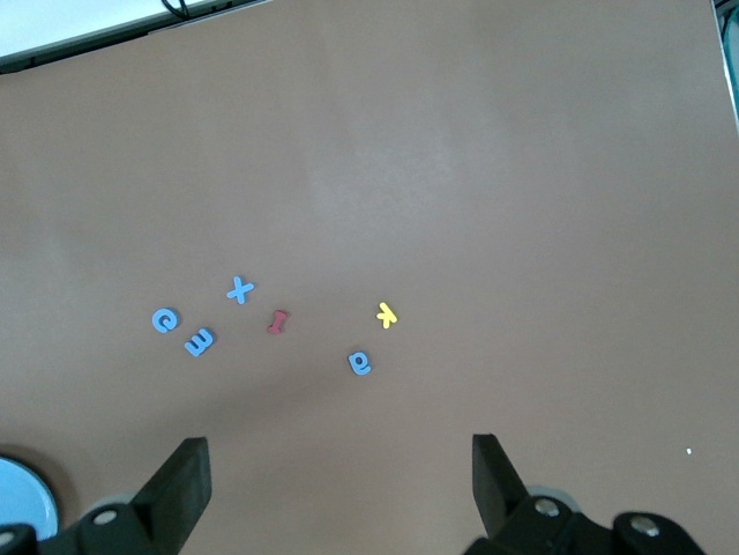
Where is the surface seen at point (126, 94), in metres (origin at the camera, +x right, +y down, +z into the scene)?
(-0.321, -0.242, 0.578)

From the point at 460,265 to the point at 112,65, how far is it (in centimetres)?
53.2

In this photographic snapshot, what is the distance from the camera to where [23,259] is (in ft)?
1.920

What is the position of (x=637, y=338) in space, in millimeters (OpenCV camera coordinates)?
(400, 88, 667)

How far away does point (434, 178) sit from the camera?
2.037 ft

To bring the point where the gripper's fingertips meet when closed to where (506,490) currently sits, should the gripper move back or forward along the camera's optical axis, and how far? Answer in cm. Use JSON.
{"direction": "back", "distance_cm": 5.0}

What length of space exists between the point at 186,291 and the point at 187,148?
0.191 metres

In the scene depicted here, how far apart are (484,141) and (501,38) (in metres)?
0.142

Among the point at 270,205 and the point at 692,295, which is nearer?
the point at 270,205

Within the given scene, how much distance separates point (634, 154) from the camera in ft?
2.105

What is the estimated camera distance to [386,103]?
1.990 ft

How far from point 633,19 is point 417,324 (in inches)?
20.77

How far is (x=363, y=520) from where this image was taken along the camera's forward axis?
655 millimetres

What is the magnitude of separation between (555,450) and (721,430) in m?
0.269

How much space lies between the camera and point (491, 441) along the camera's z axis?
0.464ft

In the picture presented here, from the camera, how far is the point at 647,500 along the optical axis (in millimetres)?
691

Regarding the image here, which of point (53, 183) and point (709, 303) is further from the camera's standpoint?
point (709, 303)

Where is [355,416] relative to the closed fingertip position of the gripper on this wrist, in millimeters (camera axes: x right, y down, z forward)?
(-14, 137, 477)

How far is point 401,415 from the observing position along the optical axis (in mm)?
646

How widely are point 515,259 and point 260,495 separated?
499 mm

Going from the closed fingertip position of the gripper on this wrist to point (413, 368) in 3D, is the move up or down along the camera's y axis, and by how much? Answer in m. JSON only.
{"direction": "down", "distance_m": 0.068}

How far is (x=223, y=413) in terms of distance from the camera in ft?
2.049

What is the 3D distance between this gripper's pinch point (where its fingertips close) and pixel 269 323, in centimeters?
47.4

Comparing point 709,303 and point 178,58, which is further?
point 709,303

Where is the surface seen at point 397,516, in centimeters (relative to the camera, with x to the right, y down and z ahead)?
(3.8, 35.1, 65.9)
